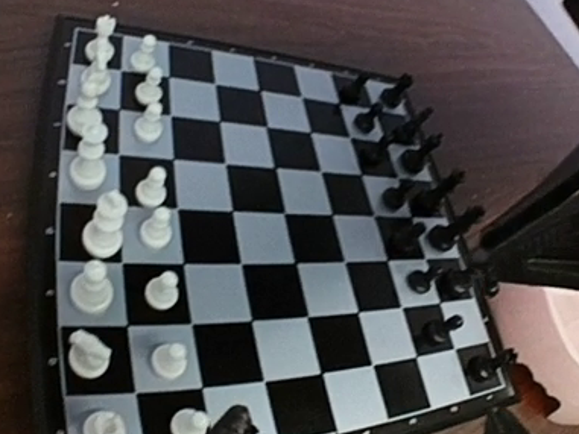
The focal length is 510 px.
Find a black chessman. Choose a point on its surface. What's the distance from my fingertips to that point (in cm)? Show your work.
Where the fingertips would meet: at (371, 431), depth ~ 9.3 cm
Black chessman: at (414, 160), depth ~ 37.1 cm
Forward = object depth - fingertip depth = 37.1 - 9.3 = 27.8 cm
Right of the fingertips ~ 3.4 cm
Down from the fingertips ~ -5.8 cm
Total distance = sqrt(forward**2 + right**2 + down**2) = sqrt(27.8**2 + 3.4**2 + (-5.8)**2) = 28.6 cm
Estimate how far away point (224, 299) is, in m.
0.243
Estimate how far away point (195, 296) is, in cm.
23.5
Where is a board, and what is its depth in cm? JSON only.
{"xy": [298, 320], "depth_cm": 25.8}
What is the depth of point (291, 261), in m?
0.277
